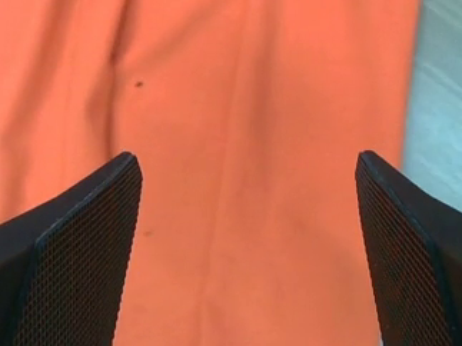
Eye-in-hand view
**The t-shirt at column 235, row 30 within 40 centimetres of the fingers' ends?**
Yes.

